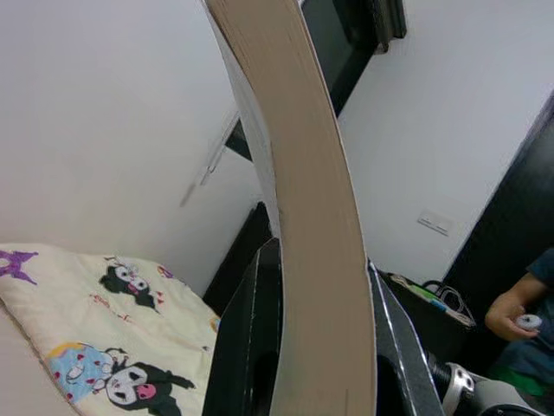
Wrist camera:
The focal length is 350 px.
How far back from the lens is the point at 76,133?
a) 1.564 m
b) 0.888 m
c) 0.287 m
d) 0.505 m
b)
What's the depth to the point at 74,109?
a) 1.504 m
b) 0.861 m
b)
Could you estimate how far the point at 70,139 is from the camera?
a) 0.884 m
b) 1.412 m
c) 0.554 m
a)
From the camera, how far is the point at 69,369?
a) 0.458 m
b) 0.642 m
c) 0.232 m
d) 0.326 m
b)
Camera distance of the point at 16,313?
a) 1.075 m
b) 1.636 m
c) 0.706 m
c)
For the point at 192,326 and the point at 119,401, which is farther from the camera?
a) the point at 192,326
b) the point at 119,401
a)
